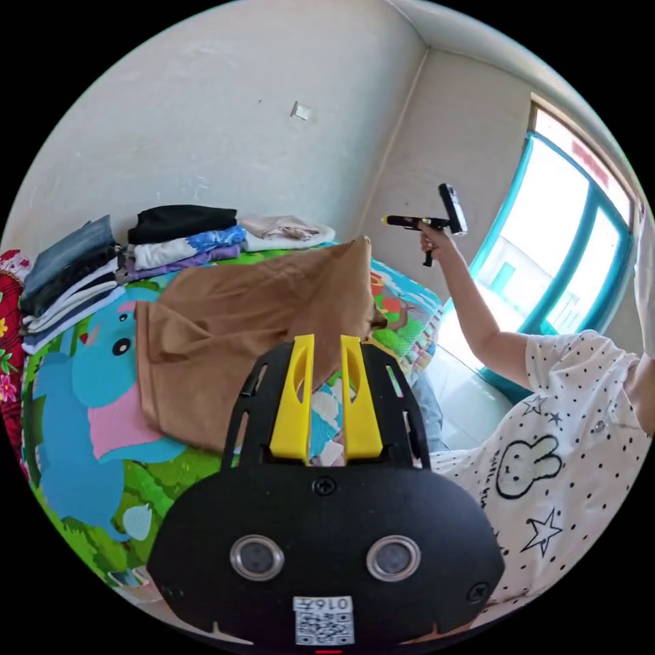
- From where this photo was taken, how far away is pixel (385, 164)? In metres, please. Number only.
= 1.378
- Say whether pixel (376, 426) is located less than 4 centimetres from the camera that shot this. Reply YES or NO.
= NO
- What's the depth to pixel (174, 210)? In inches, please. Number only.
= 20.5
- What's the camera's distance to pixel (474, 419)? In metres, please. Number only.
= 1.310
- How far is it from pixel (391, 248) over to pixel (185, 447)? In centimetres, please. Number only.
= 202.8
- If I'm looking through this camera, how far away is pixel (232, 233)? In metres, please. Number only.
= 0.578
